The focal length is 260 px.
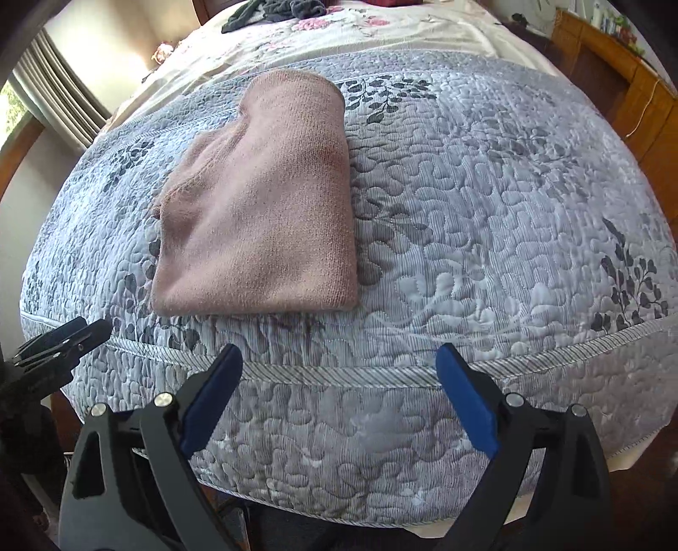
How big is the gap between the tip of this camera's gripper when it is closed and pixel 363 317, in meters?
0.09

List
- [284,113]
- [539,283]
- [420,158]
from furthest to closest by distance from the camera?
1. [420,158]
2. [284,113]
3. [539,283]

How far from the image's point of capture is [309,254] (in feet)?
0.66

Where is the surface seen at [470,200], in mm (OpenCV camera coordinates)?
(135, -81, 238)

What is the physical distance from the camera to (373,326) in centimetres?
21.3

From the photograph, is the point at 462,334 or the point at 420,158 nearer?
the point at 462,334

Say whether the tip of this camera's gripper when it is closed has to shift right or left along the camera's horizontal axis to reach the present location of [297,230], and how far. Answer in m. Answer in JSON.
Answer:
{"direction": "left", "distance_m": 0.035}

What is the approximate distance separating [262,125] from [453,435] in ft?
1.14

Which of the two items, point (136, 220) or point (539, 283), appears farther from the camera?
point (136, 220)

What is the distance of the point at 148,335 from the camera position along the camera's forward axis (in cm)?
25.4

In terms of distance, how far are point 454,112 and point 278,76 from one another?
9.61 inches

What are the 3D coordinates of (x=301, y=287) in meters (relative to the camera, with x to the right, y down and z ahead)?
(-0.030, 0.007, 0.201)

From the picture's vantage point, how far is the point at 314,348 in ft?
0.74

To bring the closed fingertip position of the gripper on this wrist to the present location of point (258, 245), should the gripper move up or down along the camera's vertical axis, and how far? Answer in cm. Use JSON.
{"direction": "up", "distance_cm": 6.4}

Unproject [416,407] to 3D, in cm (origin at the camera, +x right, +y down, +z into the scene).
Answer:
(6.1, 10.3, 18.3)

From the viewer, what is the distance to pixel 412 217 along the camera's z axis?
0.785ft

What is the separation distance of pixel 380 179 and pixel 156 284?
26.1 centimetres

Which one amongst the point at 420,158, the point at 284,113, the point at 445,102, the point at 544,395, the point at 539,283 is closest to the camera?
the point at 544,395

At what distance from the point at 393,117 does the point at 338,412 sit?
0.36 m

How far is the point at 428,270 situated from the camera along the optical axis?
218 mm

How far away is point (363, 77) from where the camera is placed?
382 millimetres

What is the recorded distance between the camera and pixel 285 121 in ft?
0.71

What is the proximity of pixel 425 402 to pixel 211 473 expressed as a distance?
236 millimetres

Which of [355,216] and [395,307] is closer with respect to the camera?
[395,307]

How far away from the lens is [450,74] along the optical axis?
33.5 centimetres

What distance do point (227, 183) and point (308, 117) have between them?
10.5 centimetres

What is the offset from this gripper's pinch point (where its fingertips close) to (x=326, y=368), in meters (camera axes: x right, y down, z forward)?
(-0.012, 0.042, 0.085)
